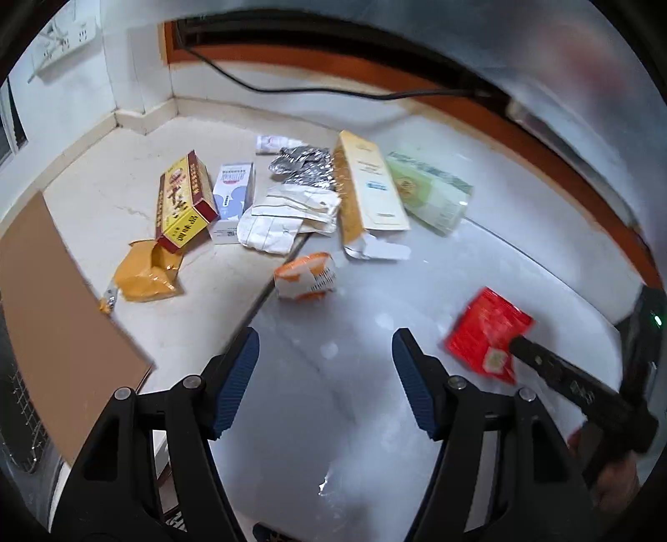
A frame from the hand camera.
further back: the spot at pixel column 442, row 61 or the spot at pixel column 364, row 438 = The spot at pixel column 442, row 61
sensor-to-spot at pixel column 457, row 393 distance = 7.0 cm
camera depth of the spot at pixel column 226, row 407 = 7.4 cm
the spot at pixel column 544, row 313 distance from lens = 26.1 cm
